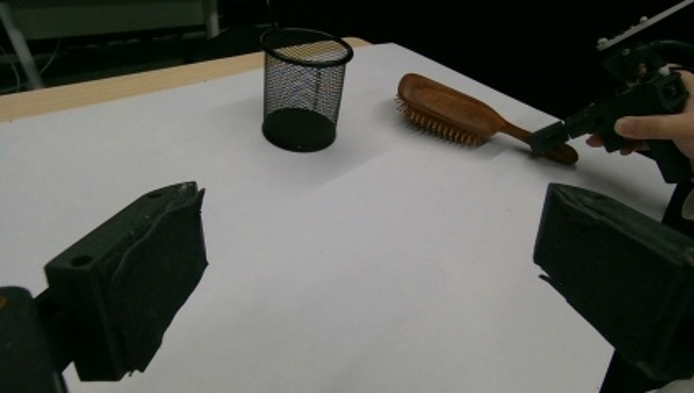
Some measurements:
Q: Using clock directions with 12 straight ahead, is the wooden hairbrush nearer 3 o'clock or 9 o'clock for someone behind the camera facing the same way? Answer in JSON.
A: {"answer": "3 o'clock"}
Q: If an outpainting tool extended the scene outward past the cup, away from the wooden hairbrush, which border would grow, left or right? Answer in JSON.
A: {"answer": "left"}
